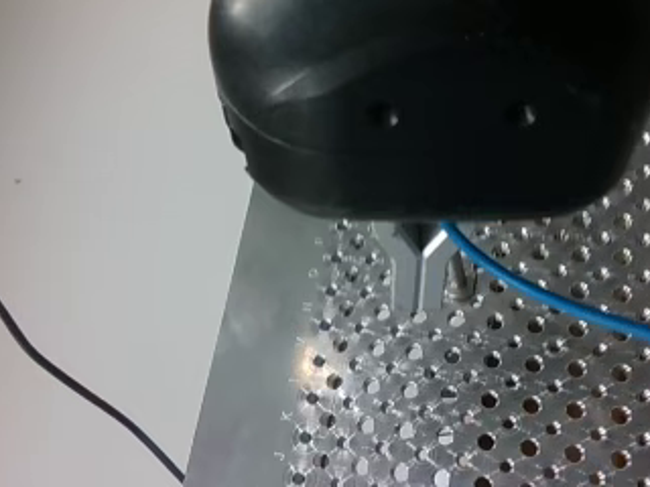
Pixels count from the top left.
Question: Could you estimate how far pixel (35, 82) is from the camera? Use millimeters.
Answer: Close to 497 millimeters.

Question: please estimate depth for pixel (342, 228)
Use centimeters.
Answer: It's 36 centimeters away.

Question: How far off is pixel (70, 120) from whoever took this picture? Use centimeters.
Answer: Estimated at 47 centimeters.

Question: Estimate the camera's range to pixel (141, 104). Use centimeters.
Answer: It's roughly 46 centimeters from the lens.

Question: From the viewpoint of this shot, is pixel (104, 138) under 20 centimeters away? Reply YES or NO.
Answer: NO

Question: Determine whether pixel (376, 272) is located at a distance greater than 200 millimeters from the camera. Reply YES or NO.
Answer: YES

